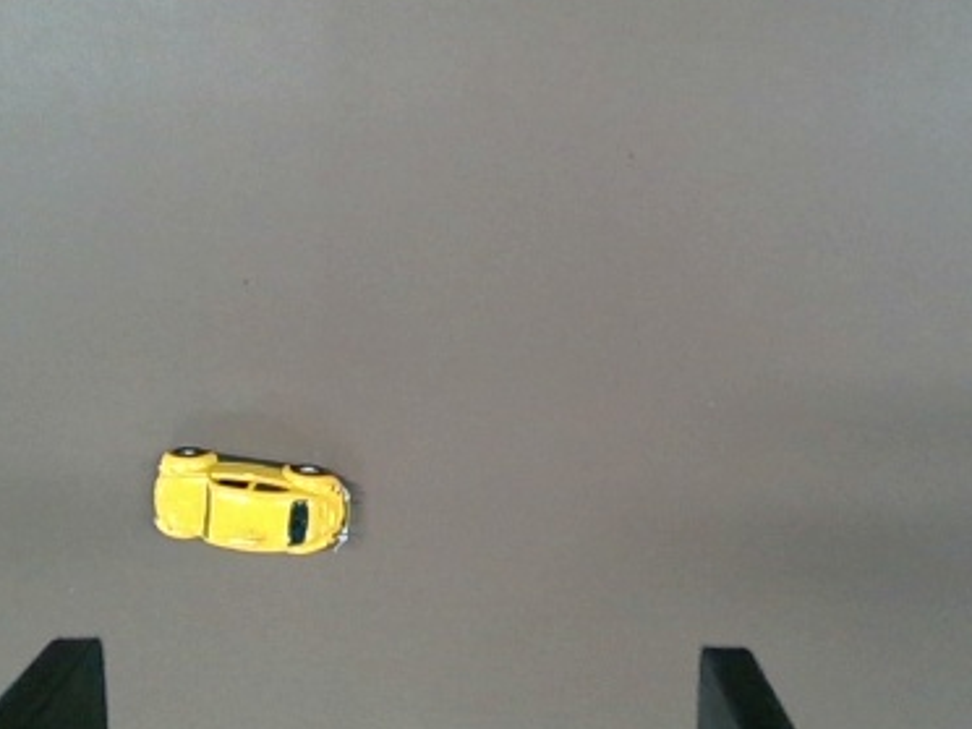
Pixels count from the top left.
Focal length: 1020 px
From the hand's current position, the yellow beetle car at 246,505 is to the left.
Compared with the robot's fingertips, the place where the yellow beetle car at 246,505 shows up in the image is higher.
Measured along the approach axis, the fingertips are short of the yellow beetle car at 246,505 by 36.2 centimeters.
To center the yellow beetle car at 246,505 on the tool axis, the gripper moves 10.7 centimeters left and 9.1 centimeters down.
